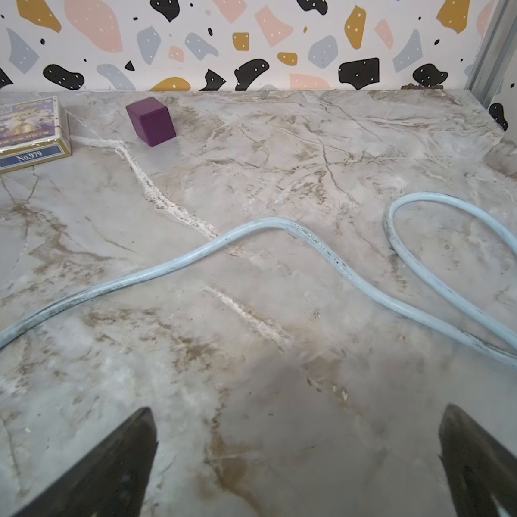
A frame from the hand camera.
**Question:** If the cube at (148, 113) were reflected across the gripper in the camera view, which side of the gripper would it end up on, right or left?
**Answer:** Right.

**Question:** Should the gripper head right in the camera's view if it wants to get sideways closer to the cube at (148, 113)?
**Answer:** No.

